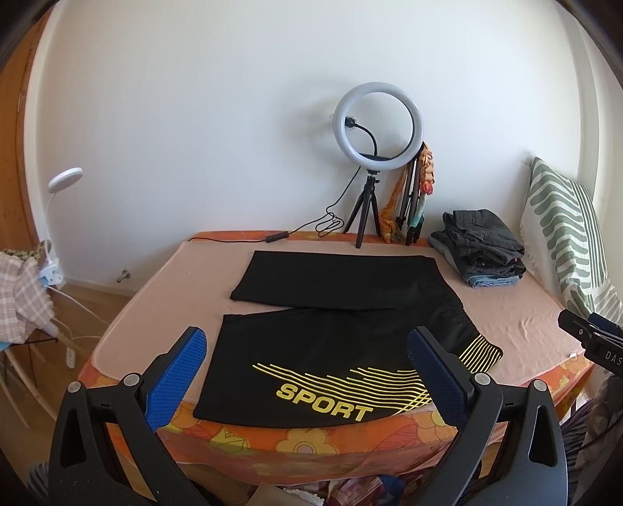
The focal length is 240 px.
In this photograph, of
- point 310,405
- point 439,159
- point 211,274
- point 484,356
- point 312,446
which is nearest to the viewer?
point 312,446

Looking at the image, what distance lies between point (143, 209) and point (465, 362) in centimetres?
103.2

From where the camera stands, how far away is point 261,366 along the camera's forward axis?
0.988 ft

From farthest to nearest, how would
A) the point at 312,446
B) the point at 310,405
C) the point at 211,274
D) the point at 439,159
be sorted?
the point at 439,159, the point at 211,274, the point at 310,405, the point at 312,446

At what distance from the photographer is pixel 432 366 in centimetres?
7.7

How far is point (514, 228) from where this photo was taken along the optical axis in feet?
2.452

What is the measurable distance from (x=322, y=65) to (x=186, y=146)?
0.493 meters

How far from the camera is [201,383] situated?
0.884 feet

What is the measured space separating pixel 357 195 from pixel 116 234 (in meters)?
0.979

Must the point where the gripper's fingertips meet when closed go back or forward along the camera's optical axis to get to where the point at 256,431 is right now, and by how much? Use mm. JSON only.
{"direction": "forward", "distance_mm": 88}

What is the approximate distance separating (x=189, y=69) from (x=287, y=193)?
553mm

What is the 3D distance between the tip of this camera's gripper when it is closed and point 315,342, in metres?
0.232

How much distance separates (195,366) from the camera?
0.295 feet

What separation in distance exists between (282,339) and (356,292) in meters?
0.180

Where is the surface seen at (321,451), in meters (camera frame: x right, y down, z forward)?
(0.014, 0.213, 0.201)

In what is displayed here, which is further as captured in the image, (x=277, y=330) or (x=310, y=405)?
(x=277, y=330)

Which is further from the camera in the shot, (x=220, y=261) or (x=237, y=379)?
(x=220, y=261)

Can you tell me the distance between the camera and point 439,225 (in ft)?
2.524

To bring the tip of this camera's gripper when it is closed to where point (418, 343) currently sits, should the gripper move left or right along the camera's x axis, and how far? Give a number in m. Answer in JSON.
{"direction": "right", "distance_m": 0.048}

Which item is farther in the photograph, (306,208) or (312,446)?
(306,208)

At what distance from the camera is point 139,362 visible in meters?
0.279

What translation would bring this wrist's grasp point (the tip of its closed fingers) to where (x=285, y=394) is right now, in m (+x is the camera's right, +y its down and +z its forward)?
(-0.028, 0.135, 0.134)

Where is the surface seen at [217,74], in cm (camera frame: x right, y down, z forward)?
(-28.0, -56.4, 53.9)

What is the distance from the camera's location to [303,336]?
35.5 centimetres

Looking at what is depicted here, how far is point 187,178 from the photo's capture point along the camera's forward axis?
0.691 metres

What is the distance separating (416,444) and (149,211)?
3.225 feet

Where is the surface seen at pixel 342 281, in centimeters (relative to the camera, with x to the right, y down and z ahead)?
(6.8, 4.9, 49.1)
